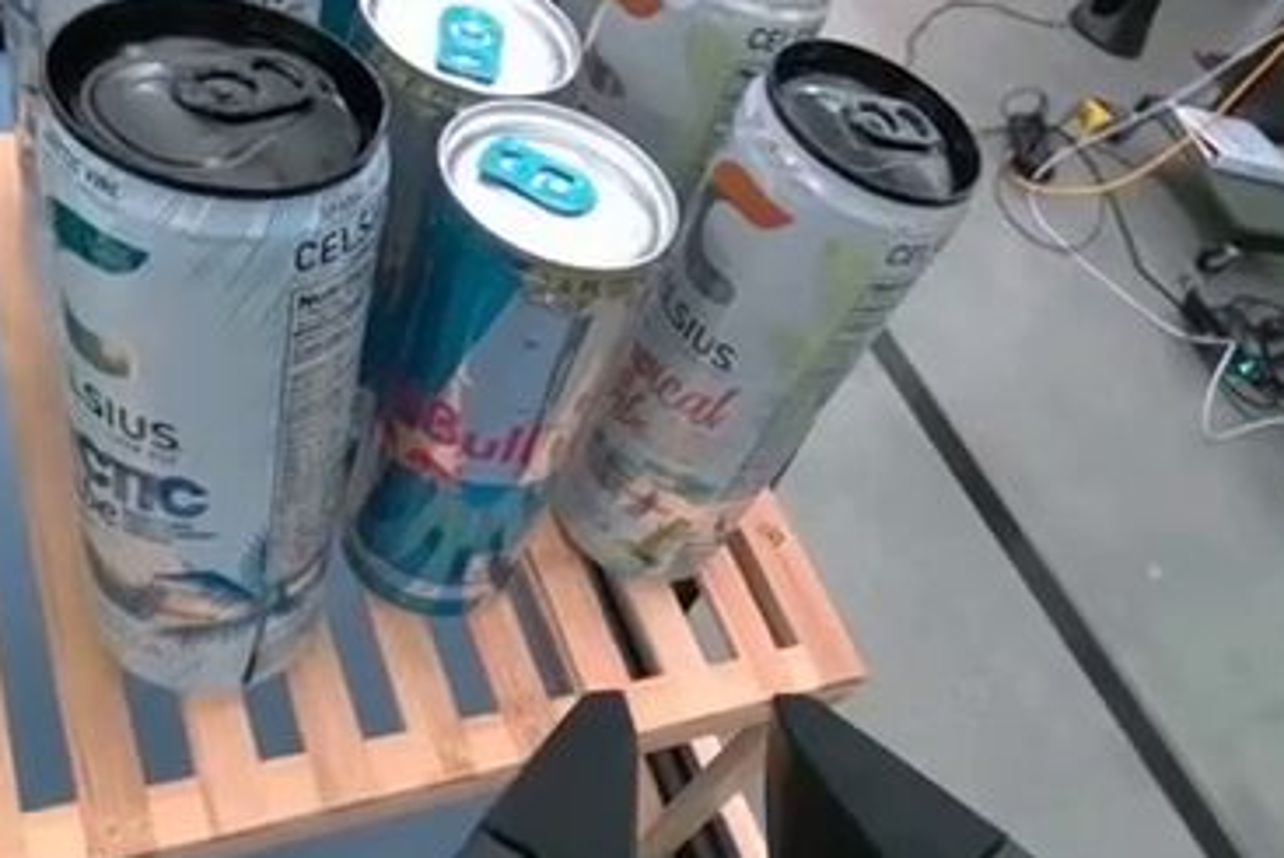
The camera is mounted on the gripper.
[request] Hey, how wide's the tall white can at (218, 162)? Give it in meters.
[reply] 0.052
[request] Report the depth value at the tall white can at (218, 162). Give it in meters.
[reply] 0.176
